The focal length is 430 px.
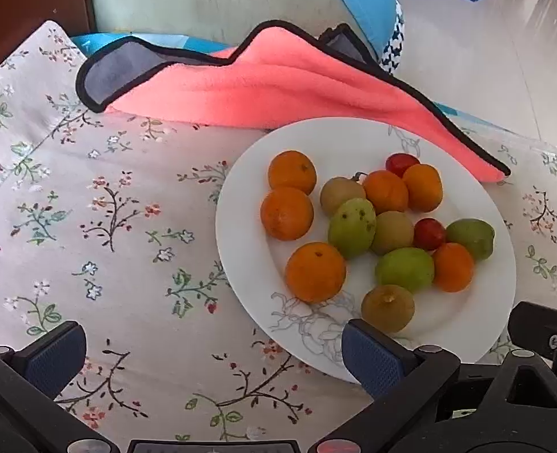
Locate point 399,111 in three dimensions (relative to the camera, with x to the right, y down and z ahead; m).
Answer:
(0.103, -0.095, 0.339)

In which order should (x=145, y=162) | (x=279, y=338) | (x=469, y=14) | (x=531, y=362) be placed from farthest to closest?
(x=469, y=14)
(x=145, y=162)
(x=279, y=338)
(x=531, y=362)

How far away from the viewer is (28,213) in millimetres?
253

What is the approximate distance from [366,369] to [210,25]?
385 millimetres

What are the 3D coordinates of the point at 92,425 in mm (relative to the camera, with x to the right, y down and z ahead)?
(-93, 104, 188)

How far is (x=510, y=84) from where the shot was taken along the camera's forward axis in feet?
3.60

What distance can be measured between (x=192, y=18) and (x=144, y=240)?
26.8cm

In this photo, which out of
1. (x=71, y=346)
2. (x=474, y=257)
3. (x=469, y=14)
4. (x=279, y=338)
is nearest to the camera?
(x=71, y=346)

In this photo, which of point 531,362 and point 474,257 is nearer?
point 531,362

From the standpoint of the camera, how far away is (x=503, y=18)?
142.8 centimetres

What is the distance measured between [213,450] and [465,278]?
22.4 centimetres

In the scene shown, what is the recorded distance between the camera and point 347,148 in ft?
1.04

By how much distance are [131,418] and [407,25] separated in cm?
132.8

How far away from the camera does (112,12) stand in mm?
410

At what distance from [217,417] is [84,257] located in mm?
124

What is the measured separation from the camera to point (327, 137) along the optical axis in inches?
12.48

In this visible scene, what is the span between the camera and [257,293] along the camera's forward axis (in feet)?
0.76

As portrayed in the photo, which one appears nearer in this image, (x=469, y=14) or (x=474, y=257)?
(x=474, y=257)

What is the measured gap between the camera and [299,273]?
0.750 ft

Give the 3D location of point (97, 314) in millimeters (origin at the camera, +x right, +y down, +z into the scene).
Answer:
(-101, 50, 223)

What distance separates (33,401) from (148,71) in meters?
0.27

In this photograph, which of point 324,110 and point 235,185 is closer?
point 235,185

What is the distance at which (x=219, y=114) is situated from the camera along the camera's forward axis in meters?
0.32
